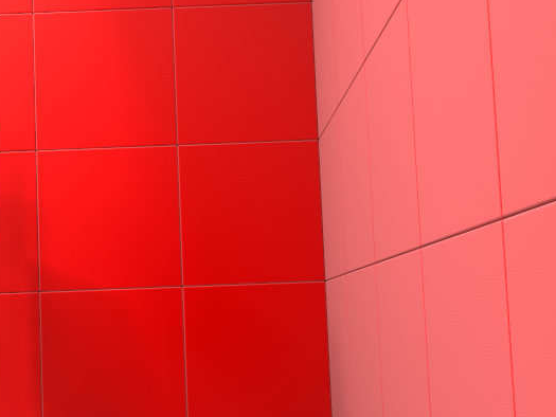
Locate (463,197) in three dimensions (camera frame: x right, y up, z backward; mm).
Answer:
(289, 17, -1500)

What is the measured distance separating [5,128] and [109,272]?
632mm

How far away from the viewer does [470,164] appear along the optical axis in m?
1.45

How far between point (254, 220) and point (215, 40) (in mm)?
660

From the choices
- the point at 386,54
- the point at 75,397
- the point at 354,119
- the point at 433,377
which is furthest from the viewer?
the point at 75,397

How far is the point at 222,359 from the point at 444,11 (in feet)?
6.27

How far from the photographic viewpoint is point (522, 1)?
120 centimetres

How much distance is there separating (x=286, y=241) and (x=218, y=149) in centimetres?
40

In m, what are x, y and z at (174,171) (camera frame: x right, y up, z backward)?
(-0.37, 0.13, -3.30)

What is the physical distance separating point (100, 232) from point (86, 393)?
0.56m

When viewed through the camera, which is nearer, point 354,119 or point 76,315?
point 354,119

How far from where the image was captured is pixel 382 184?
217 cm

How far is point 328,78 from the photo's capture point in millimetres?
3023

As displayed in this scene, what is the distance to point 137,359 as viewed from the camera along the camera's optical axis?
3.21m

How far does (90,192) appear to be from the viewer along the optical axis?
3.27m

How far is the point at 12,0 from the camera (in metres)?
3.33

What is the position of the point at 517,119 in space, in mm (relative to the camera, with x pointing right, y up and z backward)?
(305, 114, -1236)

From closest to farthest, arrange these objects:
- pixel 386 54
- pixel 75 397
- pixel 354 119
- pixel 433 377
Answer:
pixel 433 377 → pixel 386 54 → pixel 354 119 → pixel 75 397

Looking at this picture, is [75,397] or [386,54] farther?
[75,397]

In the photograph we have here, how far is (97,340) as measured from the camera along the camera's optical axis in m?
3.21

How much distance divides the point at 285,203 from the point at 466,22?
189 cm

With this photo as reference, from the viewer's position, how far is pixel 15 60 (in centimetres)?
331

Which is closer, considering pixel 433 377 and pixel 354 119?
pixel 433 377
